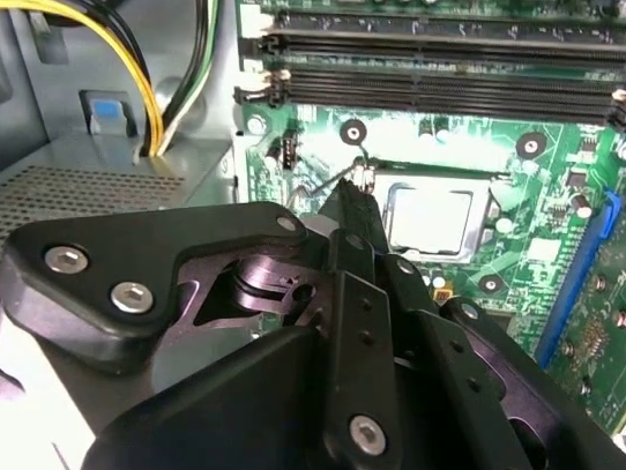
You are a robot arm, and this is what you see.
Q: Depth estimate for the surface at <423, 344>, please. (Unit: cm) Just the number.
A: 9.5
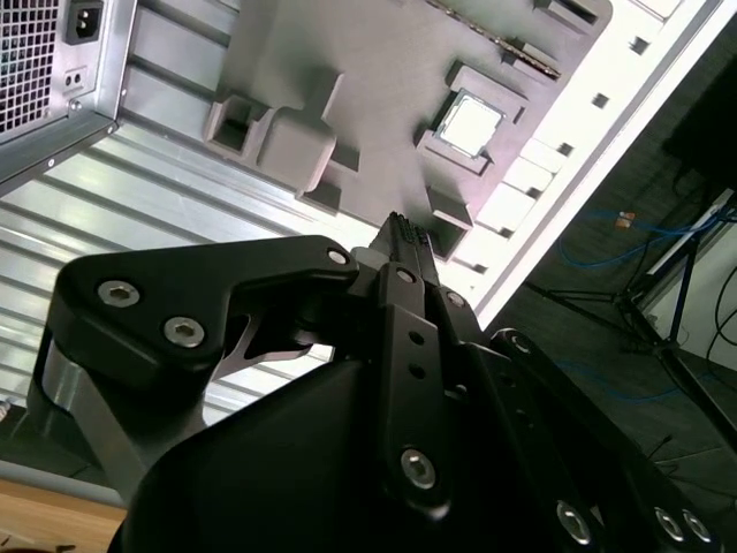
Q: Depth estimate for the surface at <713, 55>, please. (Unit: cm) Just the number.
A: 107.3
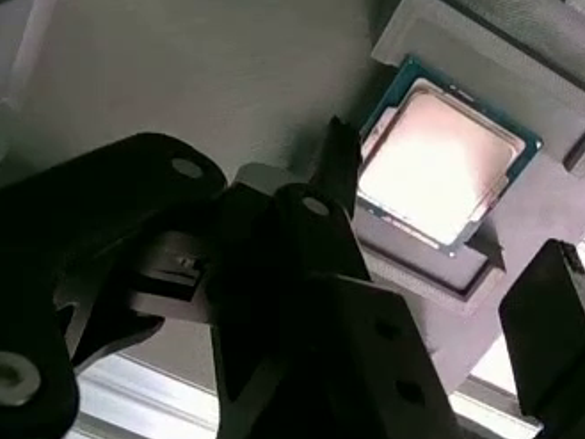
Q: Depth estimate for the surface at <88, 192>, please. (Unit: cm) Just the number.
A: 9.9
